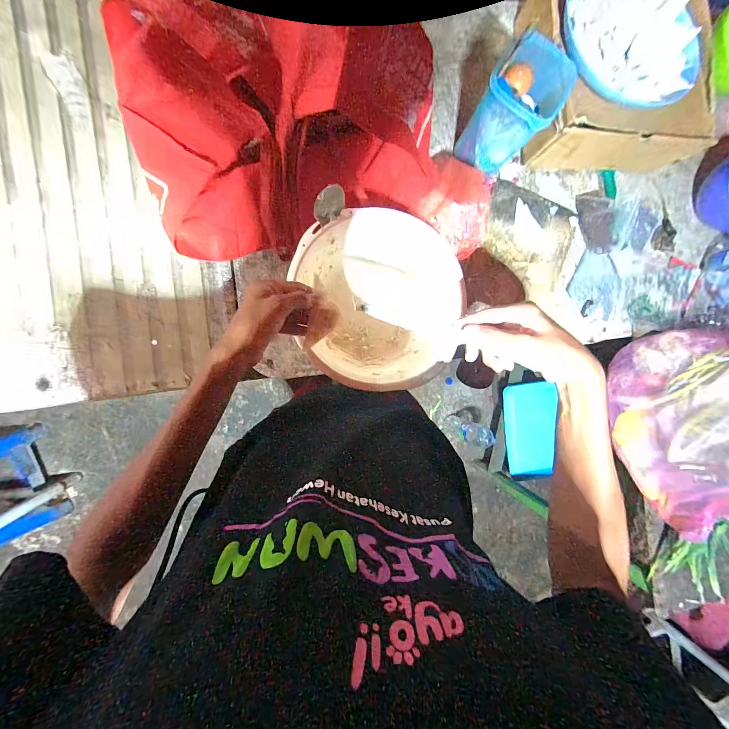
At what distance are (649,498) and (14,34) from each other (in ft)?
4.217

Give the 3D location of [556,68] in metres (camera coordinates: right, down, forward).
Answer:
(0.258, -0.397, 0.440)

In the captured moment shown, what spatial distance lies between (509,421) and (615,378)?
0.739 metres

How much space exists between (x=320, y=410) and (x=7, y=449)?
1301 millimetres

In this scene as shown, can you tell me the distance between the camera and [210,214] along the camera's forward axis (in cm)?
43.0

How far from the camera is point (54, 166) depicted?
0.484 m

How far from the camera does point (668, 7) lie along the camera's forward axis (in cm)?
49.2

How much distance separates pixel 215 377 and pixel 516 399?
4.043ft

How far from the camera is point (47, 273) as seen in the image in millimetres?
481

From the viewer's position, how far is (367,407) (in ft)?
1.554

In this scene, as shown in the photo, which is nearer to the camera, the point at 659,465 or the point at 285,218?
the point at 285,218

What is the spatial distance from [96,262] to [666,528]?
3.625 ft

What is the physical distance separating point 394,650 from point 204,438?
266mm

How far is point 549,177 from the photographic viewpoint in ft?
1.914

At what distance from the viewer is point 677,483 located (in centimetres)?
53.8

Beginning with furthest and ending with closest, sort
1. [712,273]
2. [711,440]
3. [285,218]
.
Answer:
[712,273] > [711,440] > [285,218]

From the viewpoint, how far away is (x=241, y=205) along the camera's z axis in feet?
1.435

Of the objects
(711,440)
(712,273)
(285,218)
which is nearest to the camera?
(285,218)

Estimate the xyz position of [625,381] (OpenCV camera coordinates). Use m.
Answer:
(0.494, 0.031, 0.620)

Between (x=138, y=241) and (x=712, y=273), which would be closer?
(x=138, y=241)

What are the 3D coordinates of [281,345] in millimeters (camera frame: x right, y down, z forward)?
(-135, -30, 533)

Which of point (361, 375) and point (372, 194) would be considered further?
point (372, 194)

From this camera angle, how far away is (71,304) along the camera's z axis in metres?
0.485
